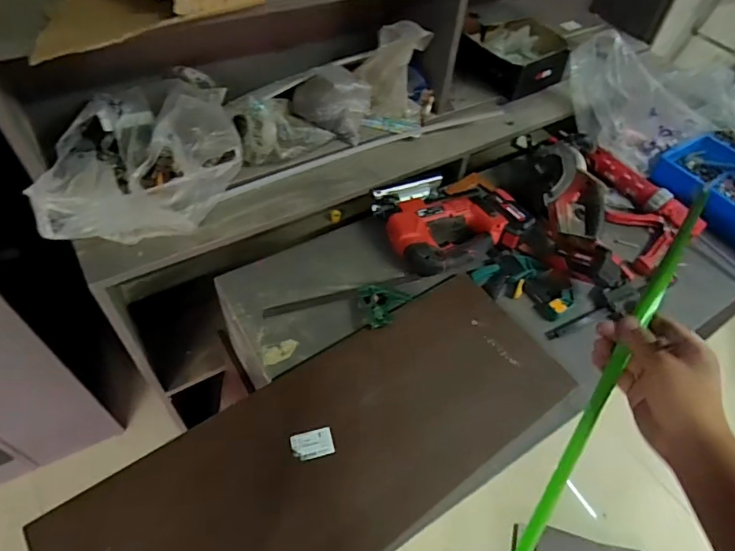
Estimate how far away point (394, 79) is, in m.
1.041
